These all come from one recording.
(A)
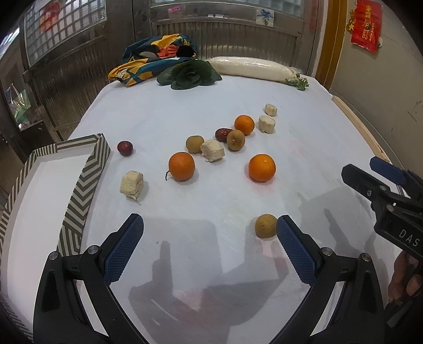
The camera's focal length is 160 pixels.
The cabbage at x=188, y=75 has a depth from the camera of 38 cm.
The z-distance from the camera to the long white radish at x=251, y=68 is 42 cm.
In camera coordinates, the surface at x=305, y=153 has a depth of 23 cm.
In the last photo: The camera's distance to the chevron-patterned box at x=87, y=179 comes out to 16 cm.
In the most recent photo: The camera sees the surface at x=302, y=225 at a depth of 16 cm.
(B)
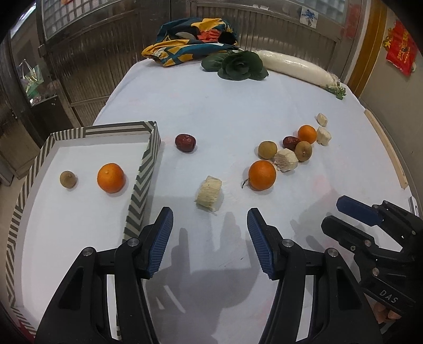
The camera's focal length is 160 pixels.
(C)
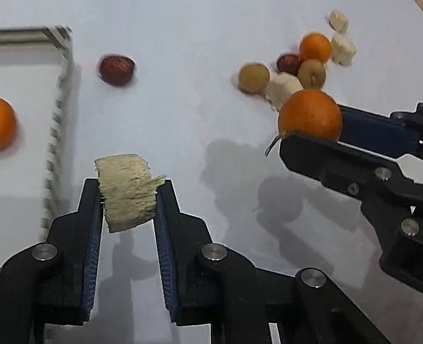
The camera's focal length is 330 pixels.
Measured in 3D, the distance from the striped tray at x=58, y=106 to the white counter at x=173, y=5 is 19 cm.
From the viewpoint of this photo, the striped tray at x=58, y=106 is 16 cm away.
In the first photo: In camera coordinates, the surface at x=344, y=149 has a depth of 25 cm.
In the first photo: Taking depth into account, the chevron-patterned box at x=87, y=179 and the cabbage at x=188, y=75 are 36 cm apart.
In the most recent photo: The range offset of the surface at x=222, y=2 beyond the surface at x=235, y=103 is 7 cm.
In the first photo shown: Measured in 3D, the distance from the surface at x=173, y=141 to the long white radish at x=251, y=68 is 37 cm.
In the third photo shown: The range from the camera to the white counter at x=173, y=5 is 29 cm.
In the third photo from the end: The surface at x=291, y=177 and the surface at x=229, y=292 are 16 cm apart.
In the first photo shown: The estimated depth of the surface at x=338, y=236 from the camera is 14 cm.
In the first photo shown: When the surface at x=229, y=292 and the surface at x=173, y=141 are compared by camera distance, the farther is the surface at x=173, y=141.
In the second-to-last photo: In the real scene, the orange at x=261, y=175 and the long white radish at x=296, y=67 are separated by 43 cm, point to point.
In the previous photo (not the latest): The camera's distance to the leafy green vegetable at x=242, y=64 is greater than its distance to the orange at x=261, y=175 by 18 cm.
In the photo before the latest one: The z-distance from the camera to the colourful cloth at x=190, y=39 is 36 cm.
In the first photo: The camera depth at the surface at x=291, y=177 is 20 cm.
